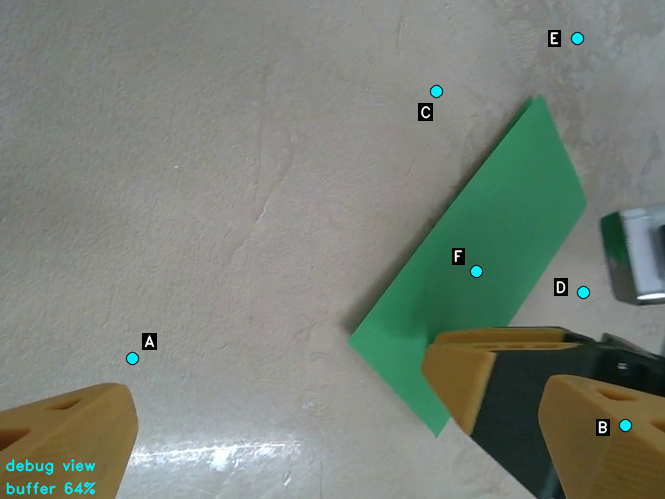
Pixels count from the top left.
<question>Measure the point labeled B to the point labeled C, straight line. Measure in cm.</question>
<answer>18.4 cm</answer>
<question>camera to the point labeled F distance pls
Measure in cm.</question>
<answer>24.9 cm</answer>
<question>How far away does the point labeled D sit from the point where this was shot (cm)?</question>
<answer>32.8 cm</answer>
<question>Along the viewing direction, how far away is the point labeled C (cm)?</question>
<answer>21.4 cm</answer>
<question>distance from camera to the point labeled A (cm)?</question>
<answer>14.9 cm</answer>
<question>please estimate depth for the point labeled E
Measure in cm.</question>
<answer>27.8 cm</answer>
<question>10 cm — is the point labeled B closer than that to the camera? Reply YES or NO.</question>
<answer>YES</answer>
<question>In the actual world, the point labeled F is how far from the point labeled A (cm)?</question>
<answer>19.1 cm</answer>
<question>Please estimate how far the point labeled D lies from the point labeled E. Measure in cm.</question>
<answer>18.9 cm</answer>
